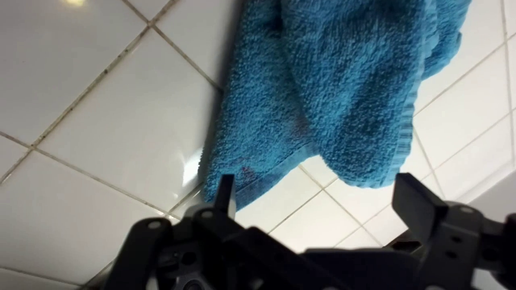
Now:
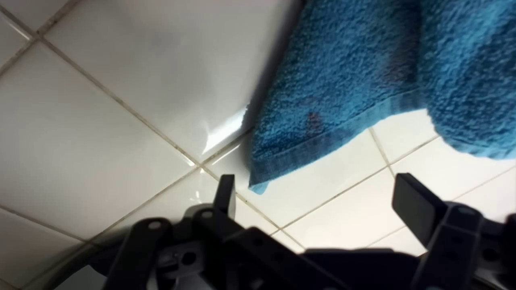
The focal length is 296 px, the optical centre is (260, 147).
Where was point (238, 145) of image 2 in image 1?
[195, 194]
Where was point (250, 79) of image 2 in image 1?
[194, 149]
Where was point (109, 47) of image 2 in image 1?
[85, 146]
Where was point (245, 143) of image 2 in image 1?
[200, 193]
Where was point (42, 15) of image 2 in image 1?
[36, 134]
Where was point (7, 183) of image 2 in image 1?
[15, 249]
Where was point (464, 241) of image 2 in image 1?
on the gripper
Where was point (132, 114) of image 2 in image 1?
[108, 186]
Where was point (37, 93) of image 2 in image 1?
[35, 183]
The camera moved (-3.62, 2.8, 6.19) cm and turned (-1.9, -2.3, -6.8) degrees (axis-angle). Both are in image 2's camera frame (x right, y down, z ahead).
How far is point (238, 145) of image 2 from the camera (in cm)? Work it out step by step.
Same point in image 1: (195, 194)
Lens distortion: small
Corrected for the turn = (195, 194) rotated by (1.9, 2.3, 6.8) degrees = (203, 176)
Parallax in x = 203 - 238 = -35 px
Pixels from centre = 203 - 260 = -57 px
Depth = (focal length × move right - pixels from centre × move ahead) / parallax = (296 × (-3.62) - (-57) × 6.19) / (-35) = (-1071.52 - (-352.83)) / (-35) = -718.69 / (-35) = 20.5 cm
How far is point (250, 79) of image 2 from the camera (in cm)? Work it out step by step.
Same point in image 1: (194, 149)
Lens distortion: small
Corrected for the turn = (194, 149) rotated by (1.9, 2.3, 6.8) degrees = (207, 132)
Parallax in y = 132 - 79 = 53 px
Pixels from centre = 132 - 147 = -15 px
Depth = (focal length × move down - pixels from centre × move ahead) / parallax = (296 × 2.8 - (-15) × 6.19) / 53 = (828.8 - (-92.85)) / 53 = 921.65 / 53 = 17.4 cm
